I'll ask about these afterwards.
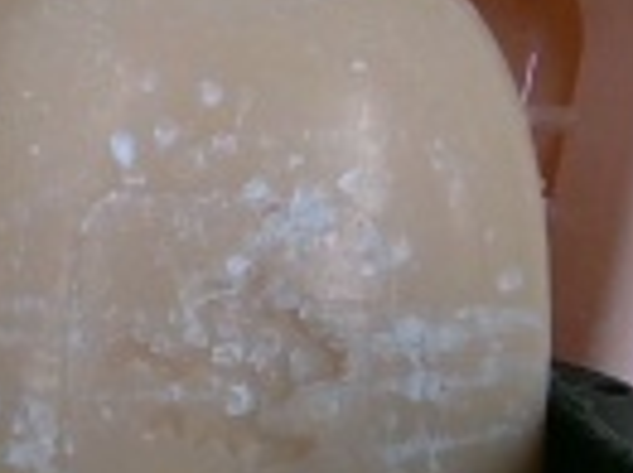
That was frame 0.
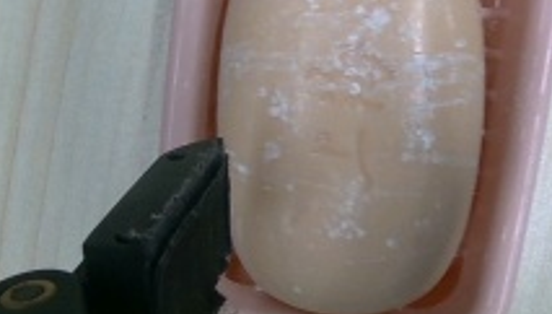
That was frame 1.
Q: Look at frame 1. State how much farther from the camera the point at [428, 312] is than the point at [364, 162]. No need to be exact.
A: 20 millimetres.
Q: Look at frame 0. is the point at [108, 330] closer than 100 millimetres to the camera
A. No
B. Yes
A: B.
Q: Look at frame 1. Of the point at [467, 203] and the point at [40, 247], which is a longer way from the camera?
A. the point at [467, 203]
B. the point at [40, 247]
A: B.
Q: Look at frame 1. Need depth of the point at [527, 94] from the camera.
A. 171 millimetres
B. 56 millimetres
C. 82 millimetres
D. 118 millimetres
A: D.
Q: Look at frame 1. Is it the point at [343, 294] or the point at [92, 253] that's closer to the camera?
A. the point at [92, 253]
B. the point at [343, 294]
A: A.
